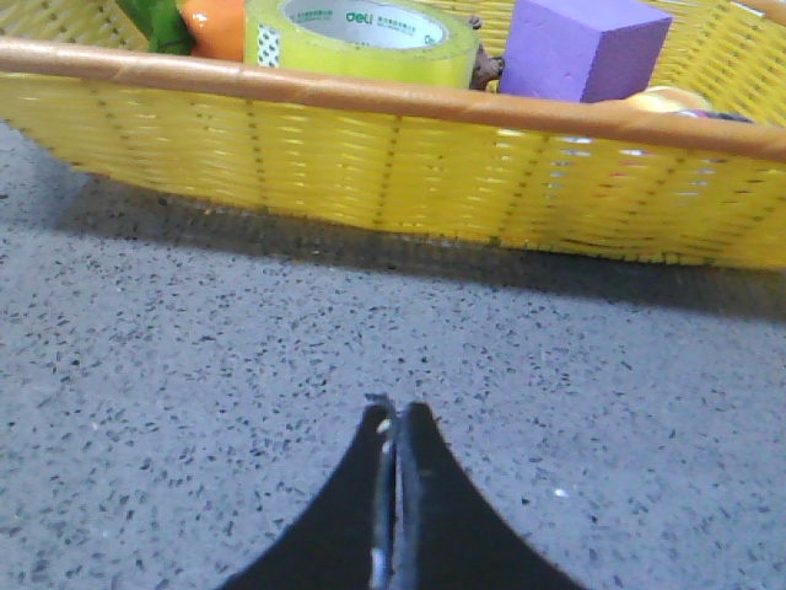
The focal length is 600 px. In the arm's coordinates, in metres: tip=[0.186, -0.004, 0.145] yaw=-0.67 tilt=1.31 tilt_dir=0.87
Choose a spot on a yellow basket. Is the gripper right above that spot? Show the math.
Yellow basket: at (383, 156)
Spot straight below the gripper: (381, 564)
Offset right in the picture ≈ -0.004 m
Offset up in the picture ≈ 0.104 m
Picture right, in the arm's axes = (cos(yaw), sin(yaw)) = (cos(-0.67), sin(-0.67)) = (0.784, -0.621)
Picture up, in the arm's axes = (-sin(yaw), cos(yaw)) = (0.621, 0.784)
Move = offset right * picture right + offset up * picture up = -0.004 * (0.784, -0.621) + 0.104 * (0.621, 0.784) = (0.061, 0.084) m
Target = tip + move = (0.186, -0.004) + (0.061, 0.084) = (0.247, 0.080) m
Distance to move = sqrt(0.061^2 + 0.084^2) = 0.104 m
Lined up (within 0.02 m)? 0.104 >= 0.02, so no
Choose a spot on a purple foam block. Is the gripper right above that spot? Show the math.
Purple foam block: at (571, 49)
Spot straight below the gripper: (381, 564)
Offset right in the picture ≈ 0.093 m
Offset up in the picture ≈ 0.248 m
Picture right, in the arm's axes = (cos(yaw), sin(yaw)) = (cos(-0.67), sin(-0.67)) = (0.784, -0.621)
Picture up, in the arm's axes = (-sin(yaw), cos(yaw)) = (0.621, 0.784)
Move = offset right * picture right + offset up * picture up = 0.093 * (0.784, -0.621) + 0.248 * (0.621, 0.784) = (0.227, 0.137) m
Target = tip + move = (0.186, -0.004) + (0.227, 0.137) = (0.413, 0.133) m
Distance to move = sqrt(0.227^2 + 0.137^2) = 0.265 m
Lined up (within 0.02 m)? 0.265 >= 0.02, so no
